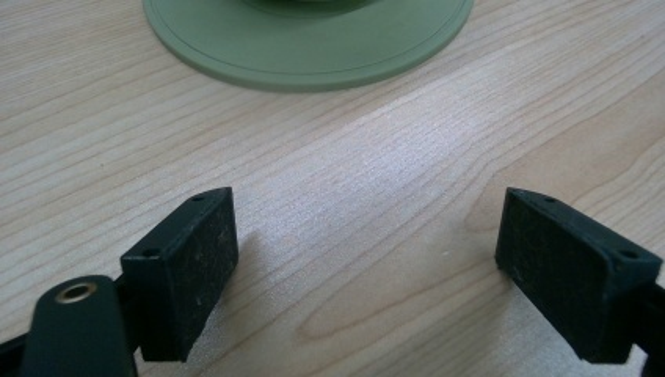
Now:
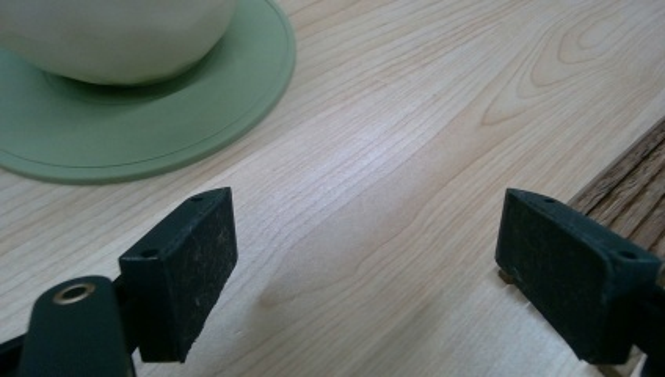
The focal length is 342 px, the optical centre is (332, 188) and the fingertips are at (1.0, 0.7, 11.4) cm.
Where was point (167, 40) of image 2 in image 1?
out of view
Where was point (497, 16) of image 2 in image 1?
out of view
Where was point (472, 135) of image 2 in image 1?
out of view
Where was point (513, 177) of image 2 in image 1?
out of view
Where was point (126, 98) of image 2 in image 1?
[305, 11]
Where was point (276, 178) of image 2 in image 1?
[463, 107]
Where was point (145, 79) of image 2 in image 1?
out of view
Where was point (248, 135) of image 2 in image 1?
[431, 60]
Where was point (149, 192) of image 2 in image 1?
[335, 104]
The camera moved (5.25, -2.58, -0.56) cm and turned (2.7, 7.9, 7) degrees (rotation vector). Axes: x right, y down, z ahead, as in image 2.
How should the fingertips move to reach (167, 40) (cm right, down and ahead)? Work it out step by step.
In image 1: out of view, so can't triangulate
Estimated depth ≈ 12.7 cm
Right of the camera = (x − centre x) × depth ÷ focal length = (167 − 332) × 12.7 ÷ 342 = -6.1 cm
Down from the camera = (y − centre y) × depth ÷ focal length = (40 − 188) × 12.7 ÷ 342 = -5.5 cm
Offset = (right, down, depth) − fingertips = (-6.1, -5.5, 12.7) − (1.0, 0.7, 11.4) = (-7.1, -6.2, 1.3) cm
Between the fingers? no
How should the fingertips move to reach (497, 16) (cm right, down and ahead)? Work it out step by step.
In image 1: out of view, so can't triangulate
Estimated depth ≈ 21.2 cm
Right of the camera ≈ 10.4 cm
Down from the camera ≈ -10.8 cm
Offset = (right, down, depth) − fingertips = (10.4, -10.8, 21.2) − (1.0, 0.7, 11.4) = (9.4, -11.5, 9.8) cm
Between the fingers? no
